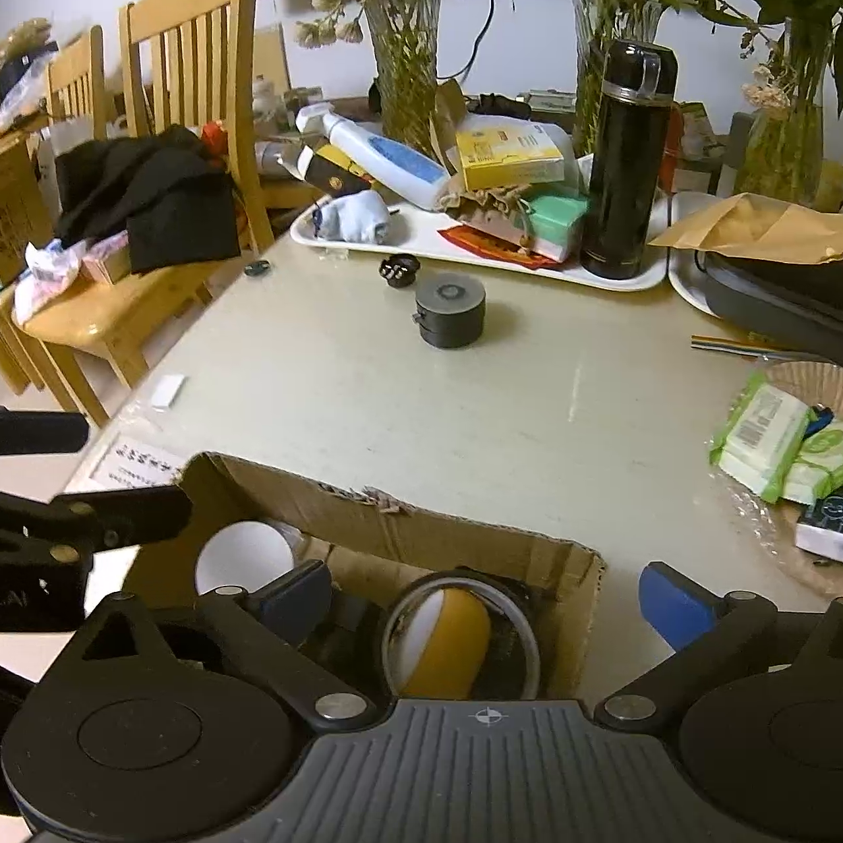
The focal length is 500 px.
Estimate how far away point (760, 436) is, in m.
0.302
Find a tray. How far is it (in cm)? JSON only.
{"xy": [421, 244], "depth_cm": 50.4}
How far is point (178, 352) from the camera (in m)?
0.420
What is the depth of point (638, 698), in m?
0.058
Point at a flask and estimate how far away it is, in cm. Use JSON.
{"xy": [629, 161], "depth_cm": 36.9}
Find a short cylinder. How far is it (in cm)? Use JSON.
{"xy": [451, 310], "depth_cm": 38.0}
